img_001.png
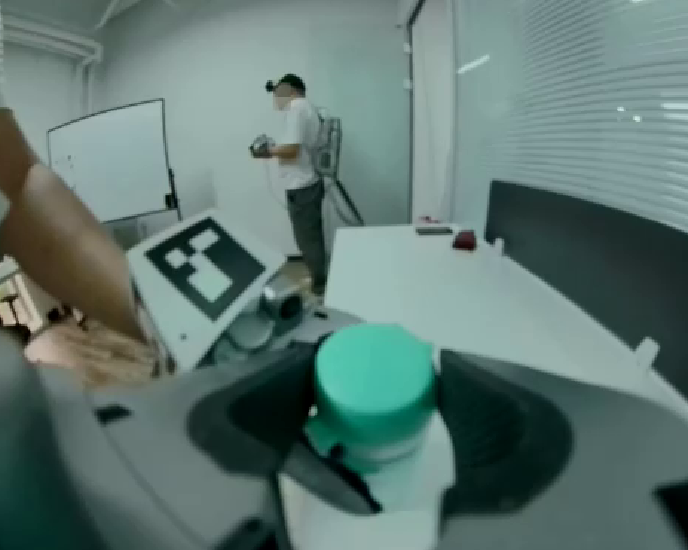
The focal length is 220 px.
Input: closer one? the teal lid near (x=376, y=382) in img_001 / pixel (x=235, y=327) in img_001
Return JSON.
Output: {"result": "teal lid near (x=376, y=382) in img_001"}
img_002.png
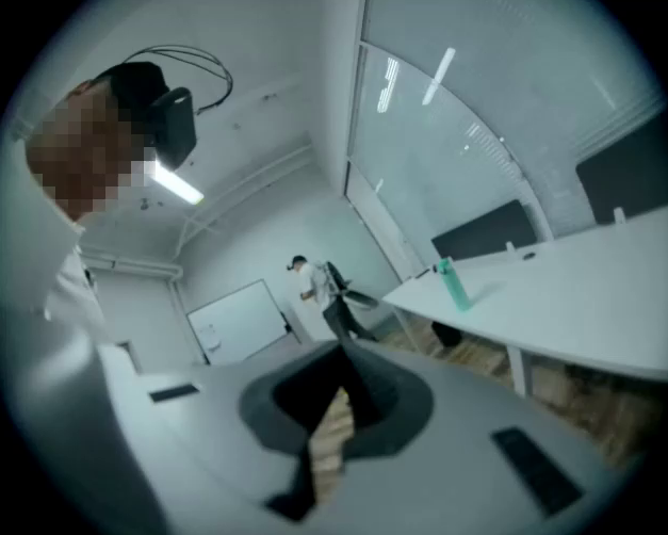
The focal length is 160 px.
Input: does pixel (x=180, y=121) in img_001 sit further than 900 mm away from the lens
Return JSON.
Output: {"result": true}
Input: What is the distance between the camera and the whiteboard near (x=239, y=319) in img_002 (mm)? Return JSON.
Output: {"result_mm": 1896}
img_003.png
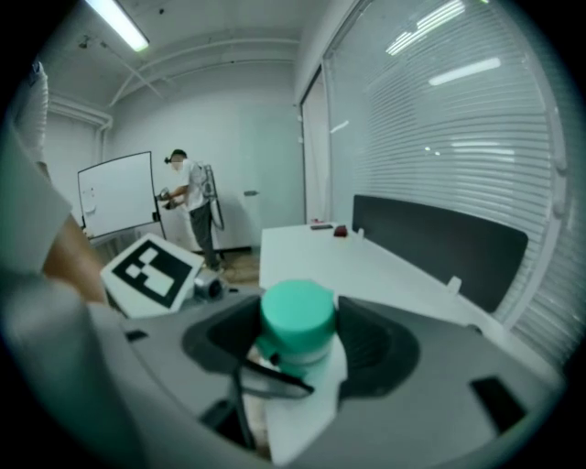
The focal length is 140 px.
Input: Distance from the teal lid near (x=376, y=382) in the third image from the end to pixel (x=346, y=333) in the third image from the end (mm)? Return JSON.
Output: {"result_mm": 27}
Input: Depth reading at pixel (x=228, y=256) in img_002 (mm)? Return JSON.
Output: {"result_mm": 2916}
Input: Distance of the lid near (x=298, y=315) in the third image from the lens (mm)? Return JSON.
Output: {"result_mm": 82}
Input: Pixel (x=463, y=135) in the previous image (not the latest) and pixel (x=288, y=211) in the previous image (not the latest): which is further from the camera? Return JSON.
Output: {"result": "pixel (x=288, y=211) in the previous image (not the latest)"}
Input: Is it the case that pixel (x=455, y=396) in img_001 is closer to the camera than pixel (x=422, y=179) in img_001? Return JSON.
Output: {"result": true}
